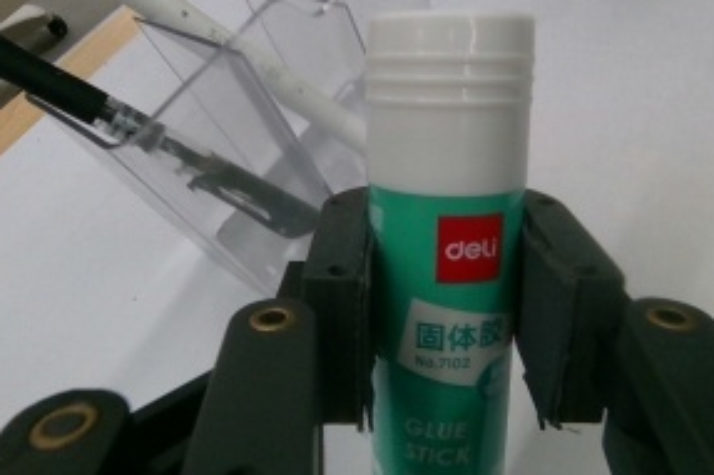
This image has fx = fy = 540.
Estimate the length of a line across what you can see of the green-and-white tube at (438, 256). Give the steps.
True size: about 2.2 cm
Edge pixels: (379, 256), (516, 256)
Size in the image = 516 - 379 = 137 px
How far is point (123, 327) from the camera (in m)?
0.234
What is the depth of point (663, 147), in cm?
20.5
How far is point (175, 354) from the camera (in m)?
0.219
